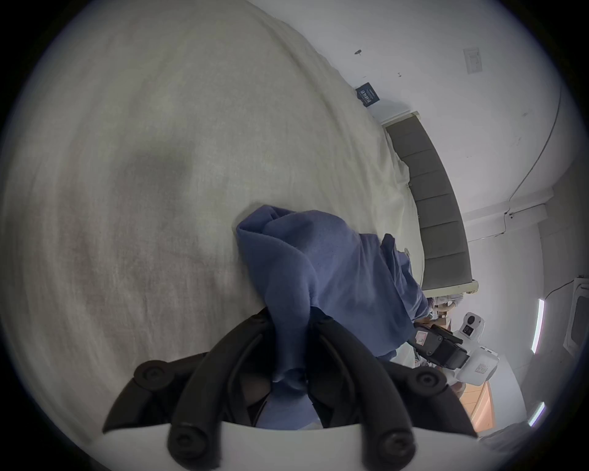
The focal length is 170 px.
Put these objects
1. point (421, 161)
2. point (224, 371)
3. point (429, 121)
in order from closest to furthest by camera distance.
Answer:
1. point (224, 371)
2. point (421, 161)
3. point (429, 121)

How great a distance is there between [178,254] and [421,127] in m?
1.38

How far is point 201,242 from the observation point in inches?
3.47

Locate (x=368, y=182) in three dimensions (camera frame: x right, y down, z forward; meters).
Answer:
(0.148, -0.107, 0.321)

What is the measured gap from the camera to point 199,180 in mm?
90

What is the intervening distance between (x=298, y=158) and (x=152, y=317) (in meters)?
0.17

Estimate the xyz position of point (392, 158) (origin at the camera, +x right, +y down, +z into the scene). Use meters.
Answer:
(0.493, -0.396, 0.737)

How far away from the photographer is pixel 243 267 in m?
0.11

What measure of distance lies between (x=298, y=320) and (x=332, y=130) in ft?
0.90

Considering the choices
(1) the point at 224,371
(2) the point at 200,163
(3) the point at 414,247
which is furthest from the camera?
(3) the point at 414,247

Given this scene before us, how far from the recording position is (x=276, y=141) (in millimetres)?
144

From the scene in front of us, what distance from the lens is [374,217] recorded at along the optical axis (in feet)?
1.03

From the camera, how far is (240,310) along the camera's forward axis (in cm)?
9.9

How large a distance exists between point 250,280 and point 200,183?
0.225 feet

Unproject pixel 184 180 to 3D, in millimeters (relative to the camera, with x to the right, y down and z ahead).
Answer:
(-63, -31, 83)

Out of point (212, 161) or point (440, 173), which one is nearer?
point (212, 161)

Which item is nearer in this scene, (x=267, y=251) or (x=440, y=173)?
(x=267, y=251)

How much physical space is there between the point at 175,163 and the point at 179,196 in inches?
0.80

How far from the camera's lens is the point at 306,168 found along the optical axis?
17.0 cm

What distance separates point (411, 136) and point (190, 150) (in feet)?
4.18

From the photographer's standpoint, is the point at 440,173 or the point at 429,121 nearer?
the point at 440,173

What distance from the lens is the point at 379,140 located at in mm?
612

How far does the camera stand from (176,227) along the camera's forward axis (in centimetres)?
7.8
